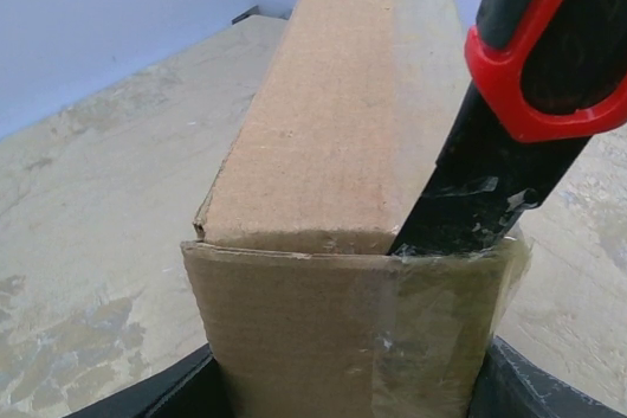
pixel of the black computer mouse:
Not in view
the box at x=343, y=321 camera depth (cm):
10.3
